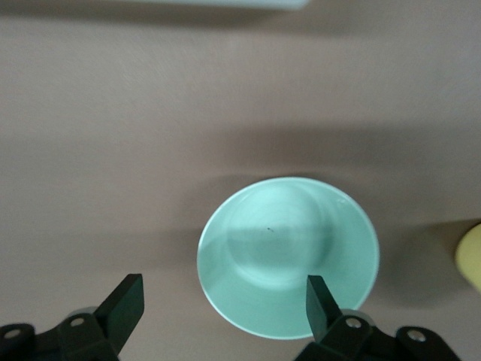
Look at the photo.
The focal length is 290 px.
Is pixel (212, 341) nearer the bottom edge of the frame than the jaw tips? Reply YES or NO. YES
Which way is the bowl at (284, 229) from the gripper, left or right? right
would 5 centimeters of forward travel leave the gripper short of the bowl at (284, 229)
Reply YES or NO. YES
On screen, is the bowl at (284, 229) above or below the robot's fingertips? above
